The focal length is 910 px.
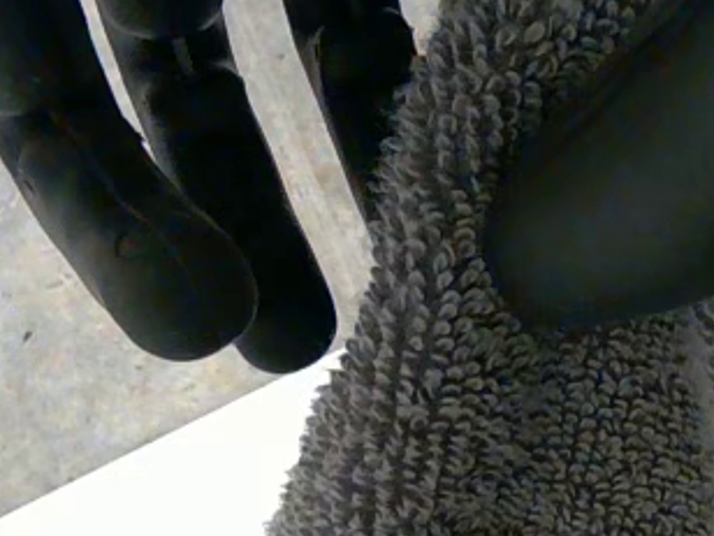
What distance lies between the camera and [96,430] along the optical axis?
621 mm

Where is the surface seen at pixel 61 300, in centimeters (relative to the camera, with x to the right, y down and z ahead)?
(-19.0, 2.3, 61.3)

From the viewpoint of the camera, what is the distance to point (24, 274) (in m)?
0.606

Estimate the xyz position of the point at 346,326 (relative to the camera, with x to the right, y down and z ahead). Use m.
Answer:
(-0.007, 0.043, 0.674)

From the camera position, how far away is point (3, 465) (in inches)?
23.78

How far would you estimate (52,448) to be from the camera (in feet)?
2.011

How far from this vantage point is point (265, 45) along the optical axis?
2.123ft

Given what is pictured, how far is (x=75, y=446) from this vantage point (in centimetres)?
61.6

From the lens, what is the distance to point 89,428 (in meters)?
0.620

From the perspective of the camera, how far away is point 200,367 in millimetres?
640

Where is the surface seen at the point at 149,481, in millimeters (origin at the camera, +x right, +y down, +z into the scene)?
(-122, 127, 541)

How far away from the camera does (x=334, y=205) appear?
2.187ft

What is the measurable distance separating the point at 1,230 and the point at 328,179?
0.707ft
